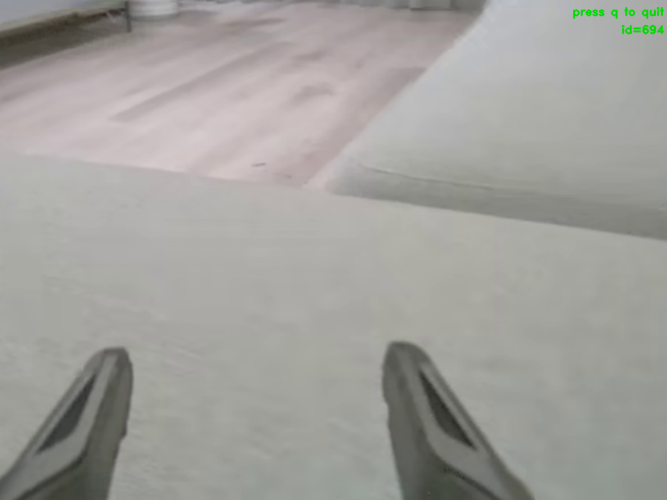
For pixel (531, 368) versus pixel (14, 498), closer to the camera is pixel (14, 498).
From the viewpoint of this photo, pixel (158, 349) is 9.9 inches away.
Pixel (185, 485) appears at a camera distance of 7.6 inches.
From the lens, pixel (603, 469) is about 8.2 inches away.
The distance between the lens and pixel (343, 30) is 119.0 inches.
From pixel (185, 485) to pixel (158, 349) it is 2.9 inches.
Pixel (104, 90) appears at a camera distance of 82.9 inches.
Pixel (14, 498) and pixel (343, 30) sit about 123.1 inches from each other.
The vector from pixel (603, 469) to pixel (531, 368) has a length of 2.0 inches.
